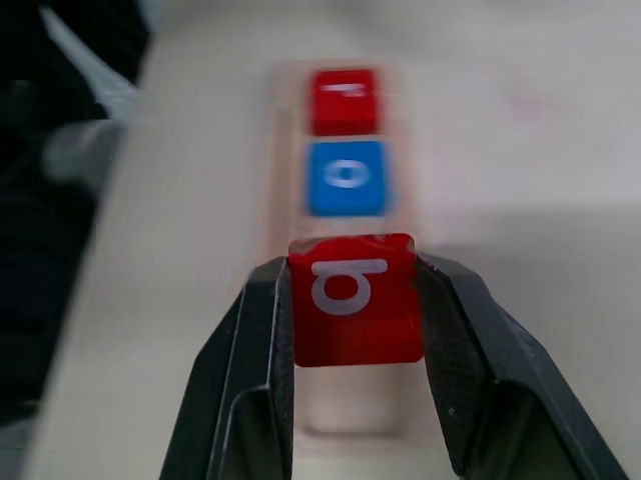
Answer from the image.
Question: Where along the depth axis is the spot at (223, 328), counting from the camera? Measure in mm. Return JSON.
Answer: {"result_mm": 68}

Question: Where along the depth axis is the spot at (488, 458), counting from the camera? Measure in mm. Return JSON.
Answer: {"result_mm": 64}

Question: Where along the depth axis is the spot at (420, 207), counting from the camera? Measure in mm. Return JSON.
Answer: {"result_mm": 160}

